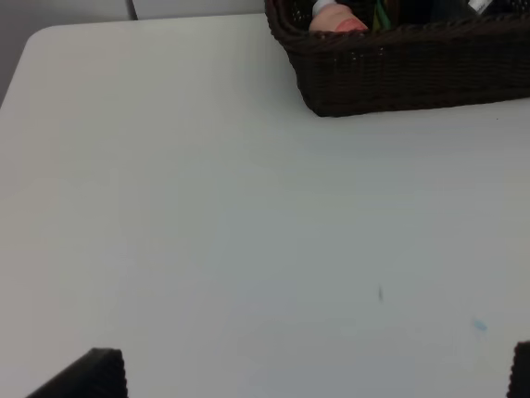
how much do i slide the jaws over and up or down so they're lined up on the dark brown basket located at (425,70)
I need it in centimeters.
Right by 10.1 centimeters and up by 1.1 centimeters
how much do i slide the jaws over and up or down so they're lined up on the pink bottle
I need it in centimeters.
Right by 3.0 centimeters and up by 5.0 centimeters
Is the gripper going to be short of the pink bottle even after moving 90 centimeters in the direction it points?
Nope
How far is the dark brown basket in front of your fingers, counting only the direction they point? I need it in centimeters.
Around 37.8 centimeters
